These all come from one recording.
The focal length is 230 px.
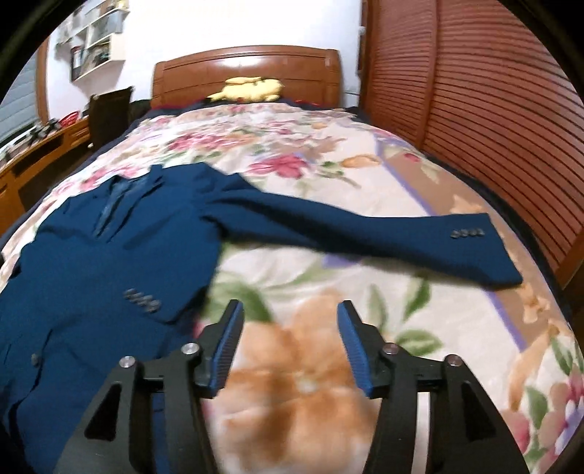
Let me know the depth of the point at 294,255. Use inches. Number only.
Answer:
9.1
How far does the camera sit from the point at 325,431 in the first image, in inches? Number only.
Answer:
4.1
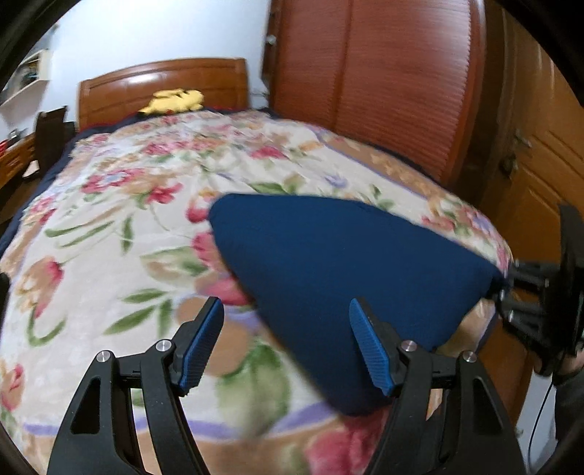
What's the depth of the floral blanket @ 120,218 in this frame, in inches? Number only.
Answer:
14.5
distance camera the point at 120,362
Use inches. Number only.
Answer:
2.4
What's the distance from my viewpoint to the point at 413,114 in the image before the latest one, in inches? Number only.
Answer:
25.2
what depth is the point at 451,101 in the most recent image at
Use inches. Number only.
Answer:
20.3
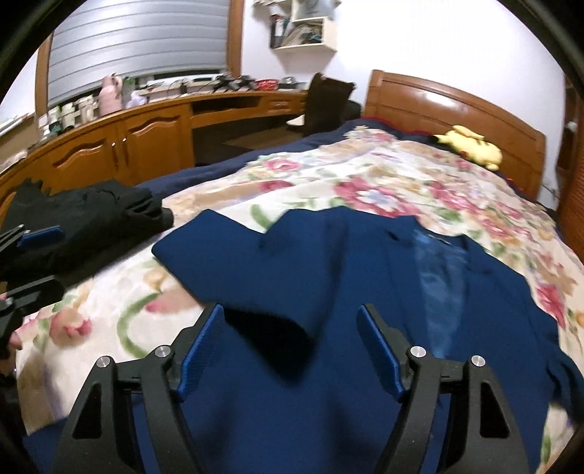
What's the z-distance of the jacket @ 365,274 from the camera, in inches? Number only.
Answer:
11.4
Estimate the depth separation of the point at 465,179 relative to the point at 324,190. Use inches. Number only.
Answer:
12.2
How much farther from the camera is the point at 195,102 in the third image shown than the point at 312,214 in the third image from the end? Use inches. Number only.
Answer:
26.8
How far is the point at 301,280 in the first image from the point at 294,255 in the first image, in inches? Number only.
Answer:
1.4
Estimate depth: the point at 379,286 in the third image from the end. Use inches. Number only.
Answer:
7.5
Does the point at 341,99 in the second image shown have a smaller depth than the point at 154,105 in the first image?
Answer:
yes
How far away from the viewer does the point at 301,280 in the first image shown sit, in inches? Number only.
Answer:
8.0
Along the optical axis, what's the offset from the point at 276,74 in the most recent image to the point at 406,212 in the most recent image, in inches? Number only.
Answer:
-46.2
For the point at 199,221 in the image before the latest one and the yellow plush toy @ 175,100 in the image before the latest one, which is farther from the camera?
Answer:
yellow plush toy @ 175,100 in the image before the latest one
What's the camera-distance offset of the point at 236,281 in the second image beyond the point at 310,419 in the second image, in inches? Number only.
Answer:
5.5
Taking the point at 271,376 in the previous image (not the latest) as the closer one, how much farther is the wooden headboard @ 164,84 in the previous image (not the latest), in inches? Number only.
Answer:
40.4
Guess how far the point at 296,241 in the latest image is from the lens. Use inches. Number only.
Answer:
11.8
